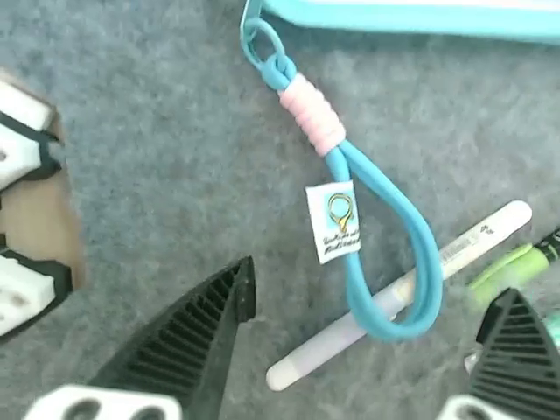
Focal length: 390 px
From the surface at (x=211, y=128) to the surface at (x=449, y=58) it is 107 mm.
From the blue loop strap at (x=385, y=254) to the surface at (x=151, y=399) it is 131 mm.
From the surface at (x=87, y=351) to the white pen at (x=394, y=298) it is 139 mm.
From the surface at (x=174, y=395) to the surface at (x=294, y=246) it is 103 mm.
